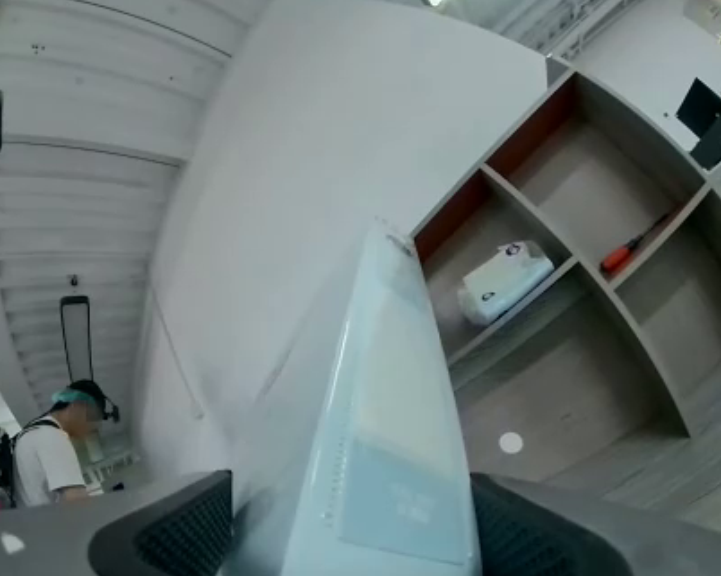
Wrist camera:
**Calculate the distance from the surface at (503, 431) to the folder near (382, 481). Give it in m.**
0.557

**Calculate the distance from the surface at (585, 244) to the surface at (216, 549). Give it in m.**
0.604

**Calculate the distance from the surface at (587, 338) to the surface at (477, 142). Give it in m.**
0.440

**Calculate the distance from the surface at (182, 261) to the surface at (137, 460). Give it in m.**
4.035

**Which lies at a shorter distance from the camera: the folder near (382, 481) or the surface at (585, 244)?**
folder near (382, 481)

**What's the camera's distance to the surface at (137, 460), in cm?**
291.8

